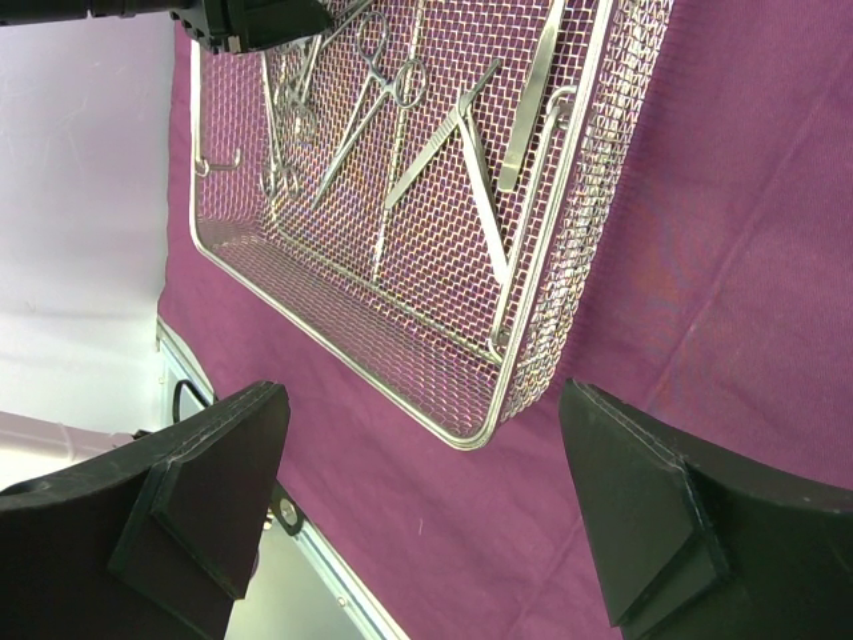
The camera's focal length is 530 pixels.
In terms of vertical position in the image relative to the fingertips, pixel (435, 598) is further down.
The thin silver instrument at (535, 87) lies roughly 20cm from the fingertips.
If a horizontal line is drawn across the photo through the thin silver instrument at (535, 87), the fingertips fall below it.
